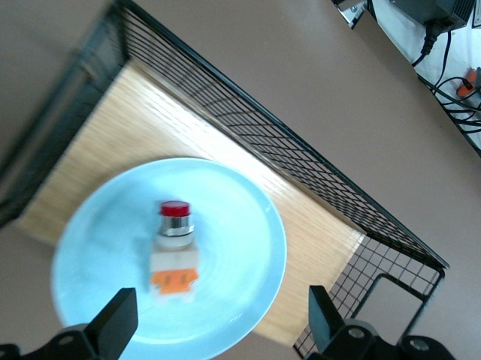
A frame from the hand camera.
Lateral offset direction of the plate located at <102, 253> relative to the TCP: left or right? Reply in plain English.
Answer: Horizontally, the plate located at <102, 253> is offset from the gripper to the left.
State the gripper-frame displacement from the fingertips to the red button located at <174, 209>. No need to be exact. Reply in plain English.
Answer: The three-part move needed to put the fingertips on the red button located at <174, 209> is 5 cm left, 3 cm up and 9 cm forward.
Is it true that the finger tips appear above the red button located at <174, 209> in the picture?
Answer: No.
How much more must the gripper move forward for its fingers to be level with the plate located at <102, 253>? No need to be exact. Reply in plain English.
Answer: The fingertips would draw even with the plate located at <102, 253> after a forward move of 9 cm.
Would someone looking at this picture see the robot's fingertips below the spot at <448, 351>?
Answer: No.
